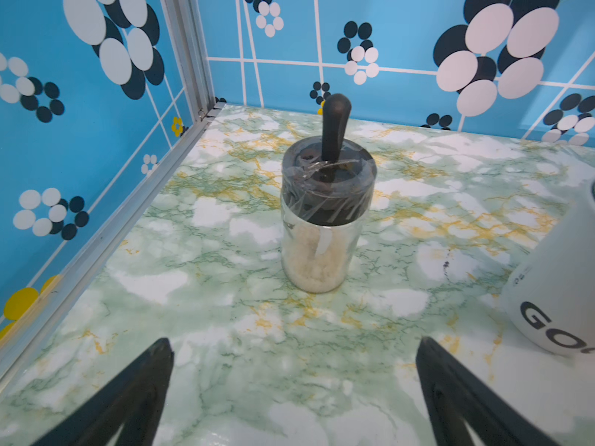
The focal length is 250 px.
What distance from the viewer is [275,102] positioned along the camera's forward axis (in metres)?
0.46

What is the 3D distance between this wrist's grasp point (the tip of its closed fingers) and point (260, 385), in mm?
108

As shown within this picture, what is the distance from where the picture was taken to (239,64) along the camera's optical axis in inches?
16.58

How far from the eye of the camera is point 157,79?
1.193 ft

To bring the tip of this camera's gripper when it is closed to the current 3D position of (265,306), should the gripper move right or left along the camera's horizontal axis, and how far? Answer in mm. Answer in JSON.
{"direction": "left", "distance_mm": 25}

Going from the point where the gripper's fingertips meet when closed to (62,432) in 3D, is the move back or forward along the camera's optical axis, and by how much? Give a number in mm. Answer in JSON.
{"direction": "back", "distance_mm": 40}

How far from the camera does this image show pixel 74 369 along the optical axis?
0.18 m

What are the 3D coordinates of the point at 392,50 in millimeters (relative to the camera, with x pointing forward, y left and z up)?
(373, -146, 250)

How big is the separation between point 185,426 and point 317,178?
0.17m

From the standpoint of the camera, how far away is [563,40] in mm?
333

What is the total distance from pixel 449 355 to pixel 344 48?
42.1 cm

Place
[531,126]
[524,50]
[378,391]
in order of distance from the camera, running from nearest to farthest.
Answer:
[378,391] < [524,50] < [531,126]

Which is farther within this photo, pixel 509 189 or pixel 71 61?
pixel 509 189

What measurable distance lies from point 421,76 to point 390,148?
135 millimetres

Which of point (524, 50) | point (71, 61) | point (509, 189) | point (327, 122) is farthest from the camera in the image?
point (524, 50)

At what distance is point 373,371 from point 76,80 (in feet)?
1.26

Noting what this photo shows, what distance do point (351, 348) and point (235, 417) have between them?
92 millimetres

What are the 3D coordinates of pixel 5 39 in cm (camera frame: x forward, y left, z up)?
(19.1, 23.9, 14.0)

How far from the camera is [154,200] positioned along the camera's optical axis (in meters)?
0.29

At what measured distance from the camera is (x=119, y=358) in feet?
0.62

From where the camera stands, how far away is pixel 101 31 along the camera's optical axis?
0.870 feet

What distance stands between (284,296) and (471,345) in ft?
0.49

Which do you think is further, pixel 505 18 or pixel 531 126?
pixel 531 126

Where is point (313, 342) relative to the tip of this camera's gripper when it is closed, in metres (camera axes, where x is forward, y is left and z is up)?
(0.104, -0.015, -0.042)

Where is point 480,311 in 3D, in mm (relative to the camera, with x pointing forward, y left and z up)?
(221, -156, -70)

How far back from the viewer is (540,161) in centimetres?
35.8

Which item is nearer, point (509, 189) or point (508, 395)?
point (508, 395)
